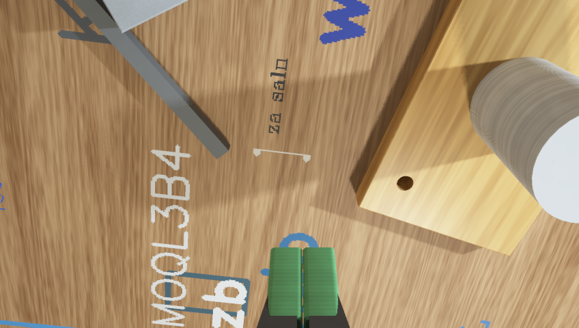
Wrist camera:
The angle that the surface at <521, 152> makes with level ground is 90°.
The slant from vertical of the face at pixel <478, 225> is 90°.
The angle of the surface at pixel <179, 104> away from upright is 90°.
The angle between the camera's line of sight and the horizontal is 64°.
